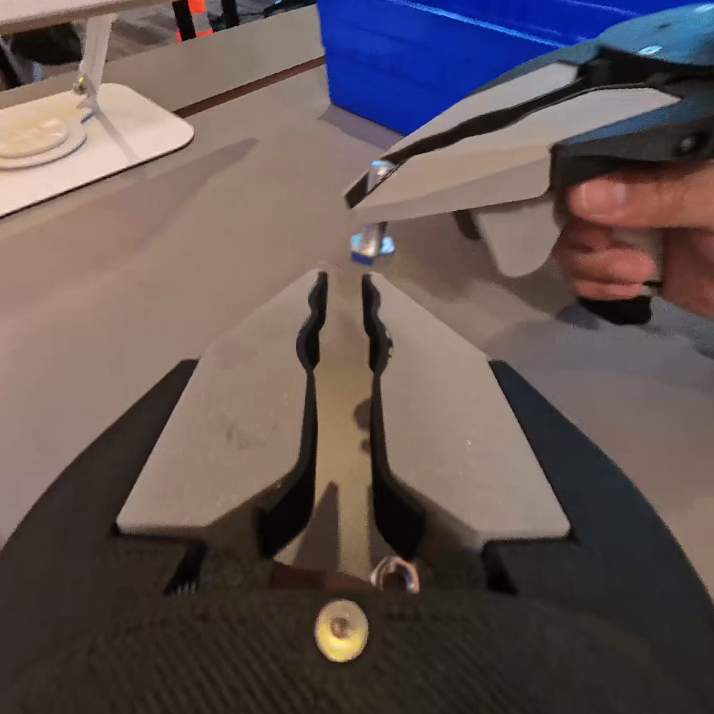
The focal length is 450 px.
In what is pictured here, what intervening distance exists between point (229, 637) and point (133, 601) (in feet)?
0.05

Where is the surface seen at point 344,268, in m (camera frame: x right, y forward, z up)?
(-0.009, 0.278, 0.058)

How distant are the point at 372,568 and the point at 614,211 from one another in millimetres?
155

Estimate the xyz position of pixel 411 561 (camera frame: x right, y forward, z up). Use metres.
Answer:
(0.020, 0.180, -0.076)

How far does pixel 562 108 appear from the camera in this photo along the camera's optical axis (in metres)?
0.14

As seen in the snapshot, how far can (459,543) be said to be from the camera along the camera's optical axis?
2.65 inches

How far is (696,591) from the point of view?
6.1cm

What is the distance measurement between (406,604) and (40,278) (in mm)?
297

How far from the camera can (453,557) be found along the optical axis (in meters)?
0.06

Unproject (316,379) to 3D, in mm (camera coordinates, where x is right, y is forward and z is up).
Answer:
(-21, 229, -9)

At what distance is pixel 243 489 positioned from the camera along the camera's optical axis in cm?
7.1

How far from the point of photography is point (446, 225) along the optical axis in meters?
0.31

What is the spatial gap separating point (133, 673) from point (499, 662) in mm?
38

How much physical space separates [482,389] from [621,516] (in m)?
0.03

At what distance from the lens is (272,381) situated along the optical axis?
0.297 feet

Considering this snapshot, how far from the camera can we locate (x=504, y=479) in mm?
73

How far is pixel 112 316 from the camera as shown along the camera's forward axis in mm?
248
